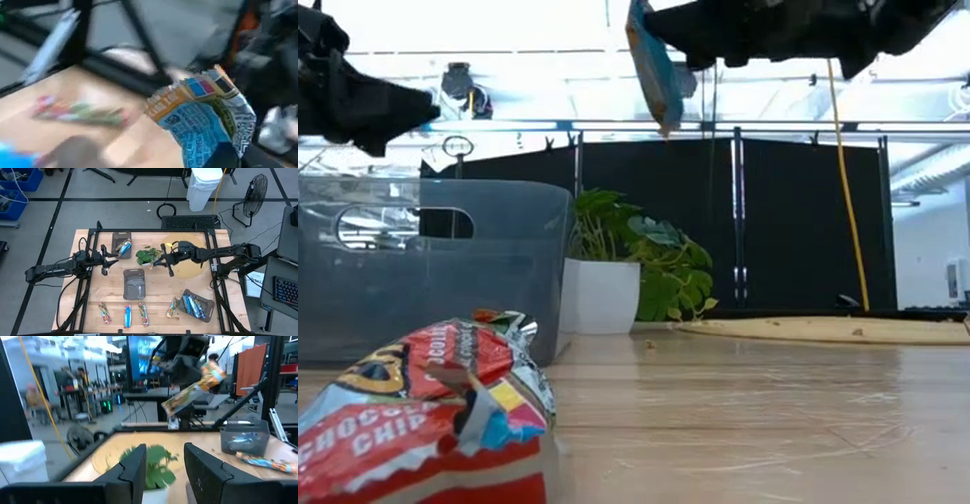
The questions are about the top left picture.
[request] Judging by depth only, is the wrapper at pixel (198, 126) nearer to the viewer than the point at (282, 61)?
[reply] yes
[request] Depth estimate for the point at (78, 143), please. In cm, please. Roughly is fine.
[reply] I'd say 37 centimetres.
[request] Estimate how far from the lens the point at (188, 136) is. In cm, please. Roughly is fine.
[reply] Around 11 centimetres.
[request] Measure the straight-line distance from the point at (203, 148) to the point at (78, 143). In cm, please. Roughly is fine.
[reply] Straight line: 28 centimetres.
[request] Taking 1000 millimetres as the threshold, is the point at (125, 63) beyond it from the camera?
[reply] no
